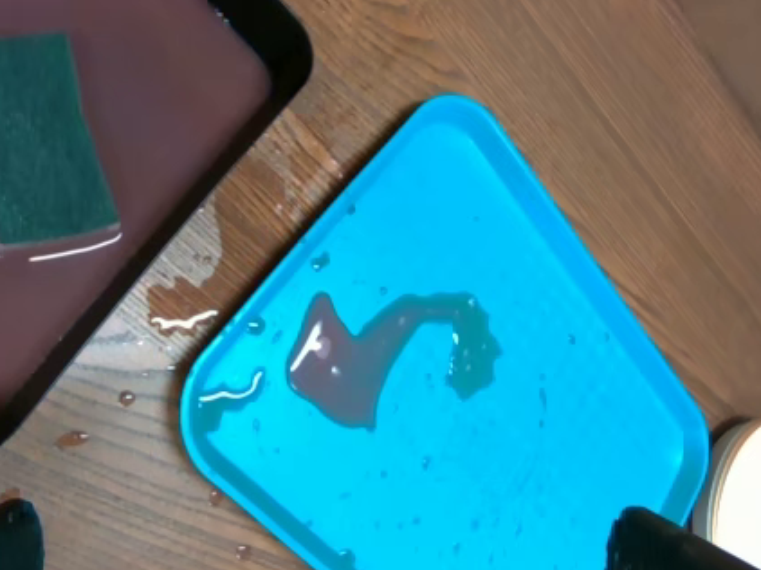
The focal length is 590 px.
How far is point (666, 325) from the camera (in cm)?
52.0
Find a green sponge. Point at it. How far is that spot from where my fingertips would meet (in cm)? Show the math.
Where the fingertips would meet: at (318, 532), depth ≈ 9.5 cm
Green sponge: at (31, 139), depth ≈ 25.7 cm
Forward = object depth − fingertip depth = 25.7 − 9.5 = 16.2 cm
Right of the fingertips ≈ -12.8 cm
Down from the fingertips ≈ -11.5 cm
Total distance = √(forward² + right² + down²) = √(16.2² + (-12.8)² + (-11.5)²) = 23.6 cm
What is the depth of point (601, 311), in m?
0.47
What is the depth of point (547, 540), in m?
0.44
